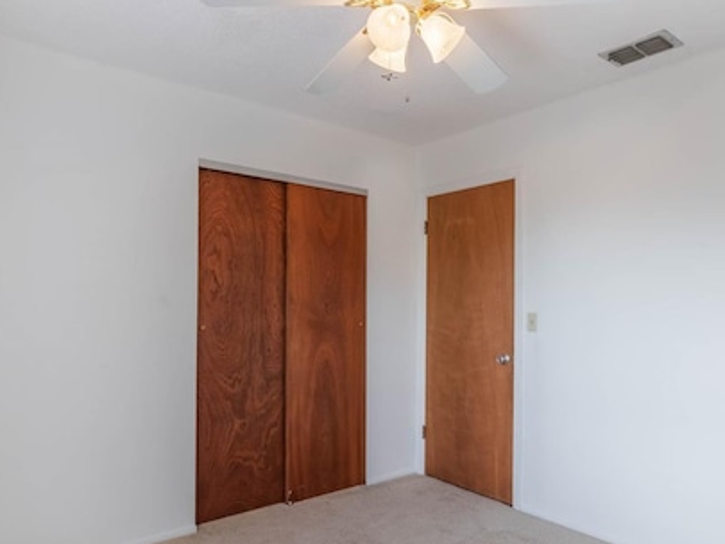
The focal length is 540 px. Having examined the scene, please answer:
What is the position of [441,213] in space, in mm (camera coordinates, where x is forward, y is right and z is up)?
(3779, 550, 398)

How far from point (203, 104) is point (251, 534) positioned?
230 cm

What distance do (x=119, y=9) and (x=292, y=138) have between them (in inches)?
50.9

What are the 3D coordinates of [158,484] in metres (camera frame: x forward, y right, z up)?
(2.73, -1.04, -1.09)

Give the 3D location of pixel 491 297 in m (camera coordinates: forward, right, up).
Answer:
(3.38, 0.81, -0.17)

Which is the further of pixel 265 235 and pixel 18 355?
pixel 265 235

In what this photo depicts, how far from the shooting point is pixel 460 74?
1960 millimetres

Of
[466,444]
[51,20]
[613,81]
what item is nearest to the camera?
[51,20]

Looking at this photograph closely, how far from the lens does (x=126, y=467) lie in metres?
2.64

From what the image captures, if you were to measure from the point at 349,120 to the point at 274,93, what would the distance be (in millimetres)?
589

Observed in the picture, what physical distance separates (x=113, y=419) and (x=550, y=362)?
91.8 inches

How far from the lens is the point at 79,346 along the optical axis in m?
2.53

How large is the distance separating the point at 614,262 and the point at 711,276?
460mm

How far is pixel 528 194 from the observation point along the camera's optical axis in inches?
127

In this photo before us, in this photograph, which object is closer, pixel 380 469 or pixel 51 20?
pixel 51 20

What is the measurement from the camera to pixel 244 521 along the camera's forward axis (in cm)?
296

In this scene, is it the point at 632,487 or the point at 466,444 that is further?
the point at 466,444

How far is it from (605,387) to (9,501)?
2872mm

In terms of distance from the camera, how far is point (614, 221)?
2.80 metres

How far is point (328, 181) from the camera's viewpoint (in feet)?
11.4

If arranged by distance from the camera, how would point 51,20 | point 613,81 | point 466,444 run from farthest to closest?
point 466,444, point 613,81, point 51,20

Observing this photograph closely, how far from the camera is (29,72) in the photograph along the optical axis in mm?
2460

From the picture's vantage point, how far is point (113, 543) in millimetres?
2583
